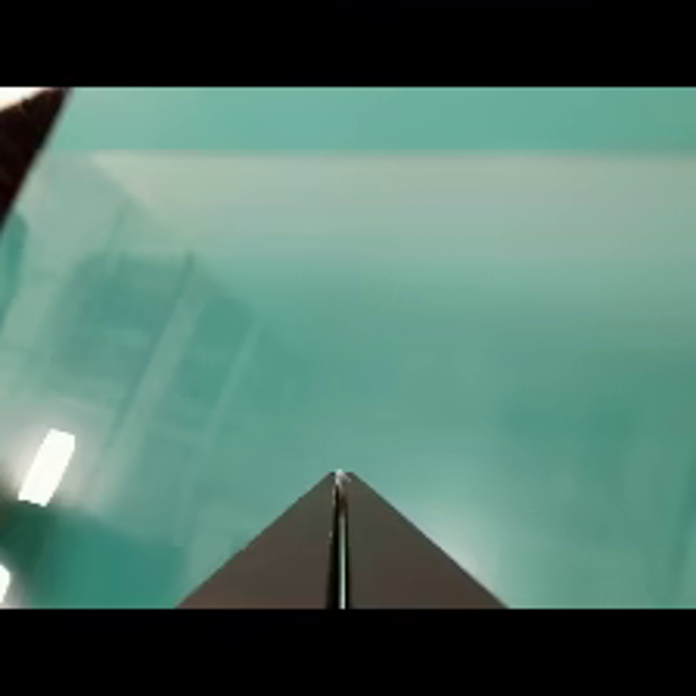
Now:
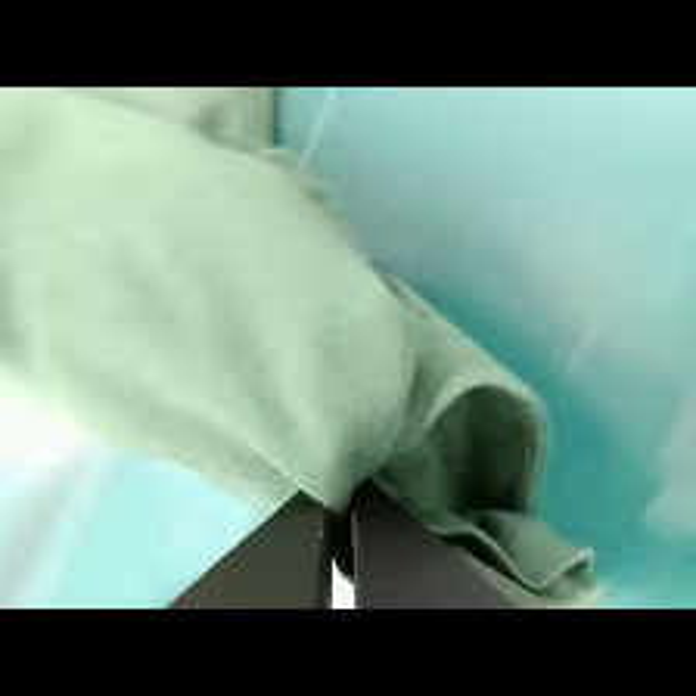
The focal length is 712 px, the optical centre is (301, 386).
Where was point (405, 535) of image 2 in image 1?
on the gripper
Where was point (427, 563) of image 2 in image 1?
on the gripper
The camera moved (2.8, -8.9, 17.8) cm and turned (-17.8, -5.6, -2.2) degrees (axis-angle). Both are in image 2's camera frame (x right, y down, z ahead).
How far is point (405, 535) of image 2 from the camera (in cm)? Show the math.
In image 1: it moves with the camera, so can't triangulate
Depth ≈ 13.3 cm
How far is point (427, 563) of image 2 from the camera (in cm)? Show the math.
In image 1: it moves with the camera, so can't triangulate
Depth ≈ 12.1 cm
